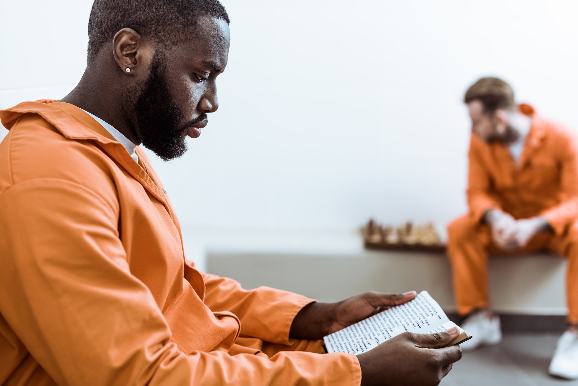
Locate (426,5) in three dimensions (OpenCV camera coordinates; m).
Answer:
(0.81, -1.10, 2.91)

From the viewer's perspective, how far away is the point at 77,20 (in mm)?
1382

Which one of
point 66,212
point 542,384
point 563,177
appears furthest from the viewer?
point 563,177

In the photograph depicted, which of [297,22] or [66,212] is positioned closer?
[66,212]

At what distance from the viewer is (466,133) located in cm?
305

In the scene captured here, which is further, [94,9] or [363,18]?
[363,18]

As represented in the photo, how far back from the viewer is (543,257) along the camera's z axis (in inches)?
103

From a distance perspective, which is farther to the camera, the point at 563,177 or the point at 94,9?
the point at 563,177

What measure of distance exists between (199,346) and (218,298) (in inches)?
10.5

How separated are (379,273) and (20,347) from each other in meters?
2.15

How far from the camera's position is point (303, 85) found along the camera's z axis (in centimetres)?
296

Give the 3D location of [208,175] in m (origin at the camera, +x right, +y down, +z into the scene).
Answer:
(-0.49, -0.10, 3.04)

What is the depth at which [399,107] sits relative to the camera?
9.88 ft

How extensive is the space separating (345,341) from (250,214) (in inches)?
82.5

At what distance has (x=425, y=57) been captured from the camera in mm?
2951

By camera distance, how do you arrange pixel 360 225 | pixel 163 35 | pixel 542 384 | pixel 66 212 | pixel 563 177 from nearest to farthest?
1. pixel 66 212
2. pixel 163 35
3. pixel 542 384
4. pixel 563 177
5. pixel 360 225

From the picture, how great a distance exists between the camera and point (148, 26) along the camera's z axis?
3.02ft

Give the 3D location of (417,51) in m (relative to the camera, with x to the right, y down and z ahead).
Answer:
(0.76, -0.84, 2.94)

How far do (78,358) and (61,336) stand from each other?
38mm

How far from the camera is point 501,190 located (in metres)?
2.76

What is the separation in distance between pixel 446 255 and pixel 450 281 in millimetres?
146

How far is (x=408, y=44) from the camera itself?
9.63 ft

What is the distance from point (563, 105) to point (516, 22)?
0.59 m
